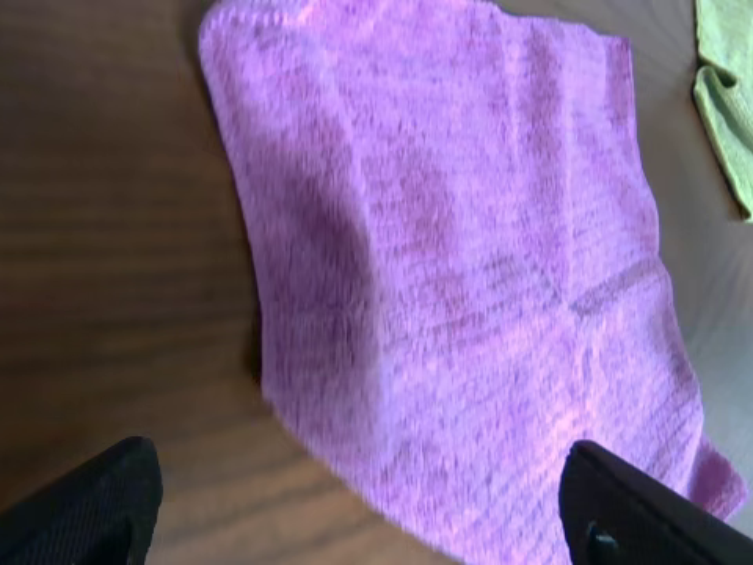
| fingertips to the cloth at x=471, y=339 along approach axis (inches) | 3 |
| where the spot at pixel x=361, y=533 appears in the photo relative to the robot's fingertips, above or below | below |
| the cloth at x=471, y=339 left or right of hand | right |
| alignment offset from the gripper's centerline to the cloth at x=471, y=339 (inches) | right 2 / down 1 |
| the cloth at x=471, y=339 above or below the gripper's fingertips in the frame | above |
